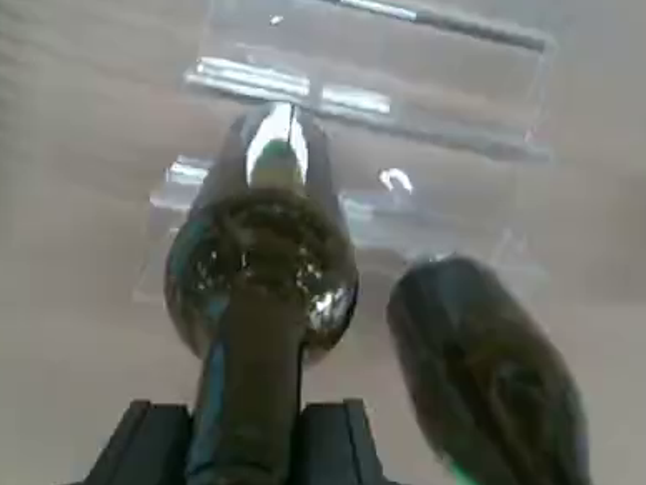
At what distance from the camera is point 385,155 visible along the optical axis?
578 millimetres

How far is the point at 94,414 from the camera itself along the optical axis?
0.64m

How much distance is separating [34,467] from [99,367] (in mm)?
142

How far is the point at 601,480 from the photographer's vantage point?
2.298 ft

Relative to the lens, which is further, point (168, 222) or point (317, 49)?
point (168, 222)

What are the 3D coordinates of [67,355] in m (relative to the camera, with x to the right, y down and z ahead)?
(-0.252, 0.111, 0.622)

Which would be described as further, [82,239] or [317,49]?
[82,239]

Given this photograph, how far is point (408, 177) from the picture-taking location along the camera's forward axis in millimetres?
586

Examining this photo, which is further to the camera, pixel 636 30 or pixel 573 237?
pixel 573 237

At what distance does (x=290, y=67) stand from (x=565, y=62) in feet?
0.78

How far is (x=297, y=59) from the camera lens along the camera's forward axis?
21.56 inches

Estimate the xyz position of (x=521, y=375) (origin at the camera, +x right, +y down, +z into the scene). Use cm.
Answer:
(9.9, 6.6, 32.8)

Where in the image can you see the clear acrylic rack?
(415, 70)

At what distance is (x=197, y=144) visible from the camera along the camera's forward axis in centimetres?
56.5

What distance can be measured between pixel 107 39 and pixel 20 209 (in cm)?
17.5

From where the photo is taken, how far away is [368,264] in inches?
23.95

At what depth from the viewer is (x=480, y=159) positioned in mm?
584

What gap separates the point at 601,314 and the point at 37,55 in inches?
22.55
